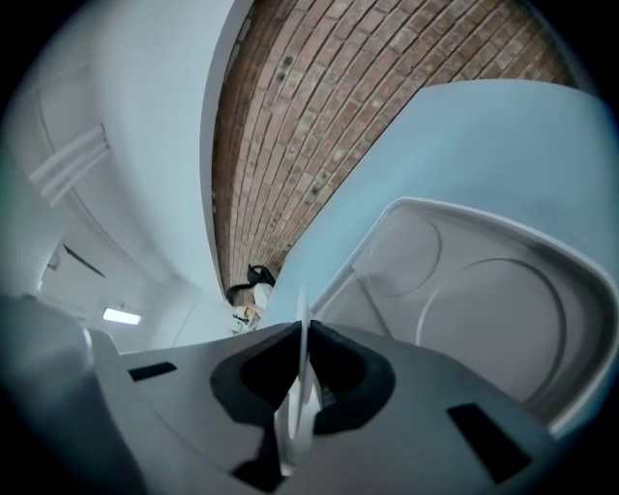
Q: please estimate depth for the surface at x=387, y=257
I need it in metres. Answer in JSON.
A: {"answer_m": 0.159}
Q: Of the surface at x=204, y=267 and the surface at x=246, y=130, which lies nearer to the camera? Answer in JSON.
A: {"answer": "surface at x=246, y=130"}
Q: Looking at this photo, what's the depth of the surface at x=221, y=227 (metres)? Answer in JSON.
A: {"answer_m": 1.168}
Q: Need to know the nearer one: the surface at x=334, y=142 or the surface at x=256, y=292. Answer in JSON.
A: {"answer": "surface at x=334, y=142"}
Q: How far is the surface at x=255, y=187 from where the picture was taken (metres)? Answer in JSON.
A: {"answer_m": 0.777}
Q: How far is the surface at x=221, y=227 away from the surface at x=246, y=130 (metres)? Answer in JSON.
A: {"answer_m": 0.874}
